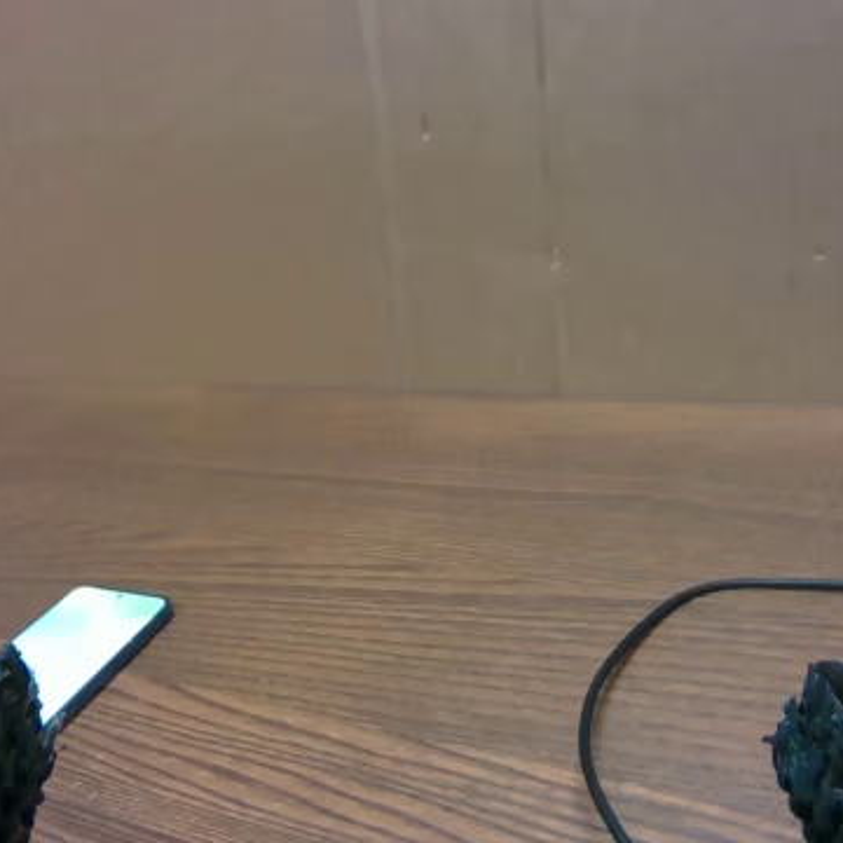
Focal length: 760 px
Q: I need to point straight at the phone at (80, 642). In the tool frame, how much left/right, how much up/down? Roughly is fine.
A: Go 19 centimetres to the left and 21 centimetres down.
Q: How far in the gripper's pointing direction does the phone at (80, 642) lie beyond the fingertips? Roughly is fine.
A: 25 centimetres along the approach axis.
